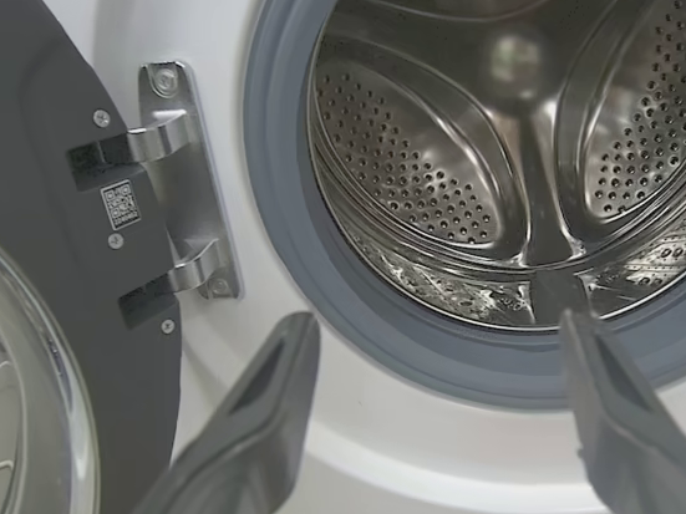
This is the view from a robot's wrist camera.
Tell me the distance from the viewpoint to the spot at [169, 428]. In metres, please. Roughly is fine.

0.36 metres

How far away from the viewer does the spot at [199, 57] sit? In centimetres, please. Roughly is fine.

35 centimetres

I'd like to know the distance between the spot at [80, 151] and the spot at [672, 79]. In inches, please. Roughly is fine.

24 inches

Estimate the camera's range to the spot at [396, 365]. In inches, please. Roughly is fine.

16 inches

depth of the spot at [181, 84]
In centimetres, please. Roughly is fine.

35 centimetres

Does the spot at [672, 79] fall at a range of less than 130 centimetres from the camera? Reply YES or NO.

YES

